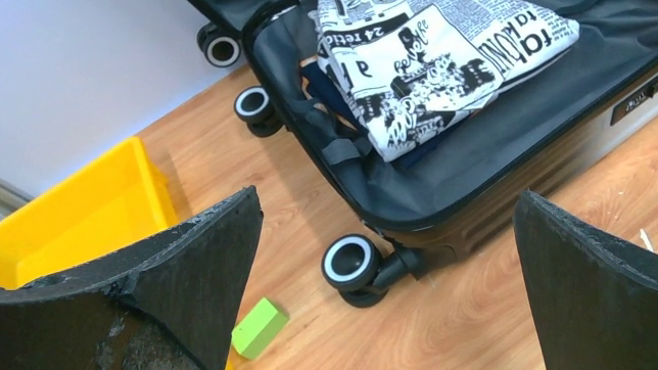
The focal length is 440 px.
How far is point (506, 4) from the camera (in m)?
0.46
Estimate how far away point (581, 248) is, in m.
0.10
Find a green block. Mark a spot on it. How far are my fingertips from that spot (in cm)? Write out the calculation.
Where the fingertips would meet: pixel (387, 198), depth ~ 14.9 cm
Green block: pixel (261, 326), depth ~ 41.5 cm
Forward = object depth - fingertip depth = 41.5 - 14.9 = 26.6 cm
Right of the fingertips ~ -12.2 cm
Down from the fingertips ~ 15.3 cm
Straight-line distance = sqrt(forward**2 + right**2 + down**2) = sqrt(26.6**2 + (-12.2)**2 + 15.3**2) = 33.0 cm
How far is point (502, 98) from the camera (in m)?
0.48
